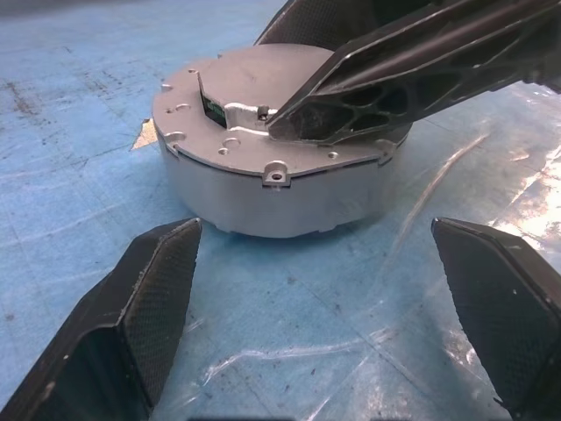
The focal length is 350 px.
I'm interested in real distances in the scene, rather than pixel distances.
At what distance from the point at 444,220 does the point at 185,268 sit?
0.239ft

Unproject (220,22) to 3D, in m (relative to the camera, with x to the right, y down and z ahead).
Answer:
(-0.058, -0.184, 0.334)

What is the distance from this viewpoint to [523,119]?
20.0 cm

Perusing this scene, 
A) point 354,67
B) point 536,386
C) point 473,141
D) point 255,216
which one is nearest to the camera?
point 536,386

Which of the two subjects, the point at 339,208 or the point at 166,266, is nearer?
the point at 166,266

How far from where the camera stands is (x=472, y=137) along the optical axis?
0.603 ft

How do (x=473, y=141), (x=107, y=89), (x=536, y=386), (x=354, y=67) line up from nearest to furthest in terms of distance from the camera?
(x=536, y=386)
(x=354, y=67)
(x=473, y=141)
(x=107, y=89)

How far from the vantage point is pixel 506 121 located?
7.77 inches

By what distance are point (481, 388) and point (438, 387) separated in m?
0.011

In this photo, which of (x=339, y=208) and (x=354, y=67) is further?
(x=339, y=208)

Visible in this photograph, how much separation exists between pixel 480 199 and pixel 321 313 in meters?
0.092

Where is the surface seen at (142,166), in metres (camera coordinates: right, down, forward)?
(-0.063, -0.021, 0.157)

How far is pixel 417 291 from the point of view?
0.366ft

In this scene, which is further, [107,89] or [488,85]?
[107,89]

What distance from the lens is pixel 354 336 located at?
100 mm

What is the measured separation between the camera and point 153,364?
2.76 inches

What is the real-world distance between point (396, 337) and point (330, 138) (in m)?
0.061

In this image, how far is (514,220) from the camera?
0.452 ft

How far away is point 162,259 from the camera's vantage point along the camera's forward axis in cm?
7.6

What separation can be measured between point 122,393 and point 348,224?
9.3 centimetres

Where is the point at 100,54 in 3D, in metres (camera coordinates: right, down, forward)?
(-0.136, -0.119, 0.260)

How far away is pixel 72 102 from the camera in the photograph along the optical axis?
0.663 ft
